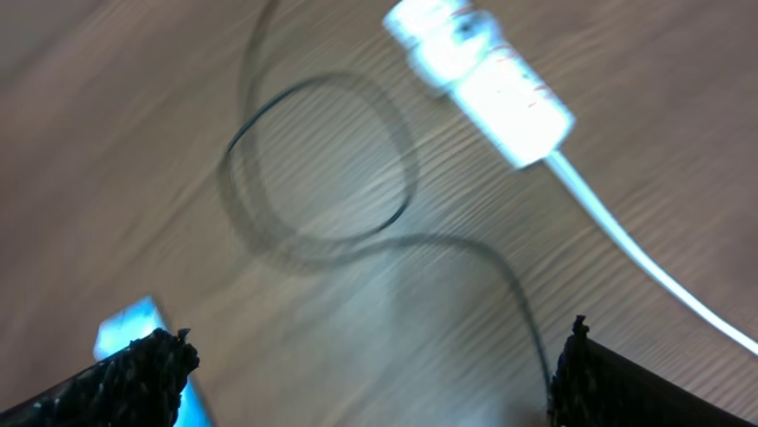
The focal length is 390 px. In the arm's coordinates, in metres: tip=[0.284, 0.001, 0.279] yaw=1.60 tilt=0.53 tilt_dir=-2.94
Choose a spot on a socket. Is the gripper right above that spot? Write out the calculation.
Socket: pixel (492, 82)
Where the gripper would land: (406, 273)
Offset right in the image ≈ 0.083 m
Offset up in the image ≈ 0.182 m
Image right, in the arm's axes = (cos(yaw), sin(yaw)) = (cos(1.60), sin(1.60)) = (-0.029, 1.000)
Image up, in the arm's axes = (-sin(yaw), cos(yaw)) = (-1.000, -0.029)
Move = offset right * image right + offset up * image up = 0.083 * (-0.029, 1.000) + 0.182 * (-1.000, -0.029) = (-0.184, 0.078) m
Target = tip + move = (0.284, 0.001) + (-0.184, 0.078) = (0.100, 0.079) m
Distance to move = sqrt((-0.184)^2 + 0.078^2) = 0.200 m
Lined up (within 0.02 m)? 0.200 >= 0.02, so no
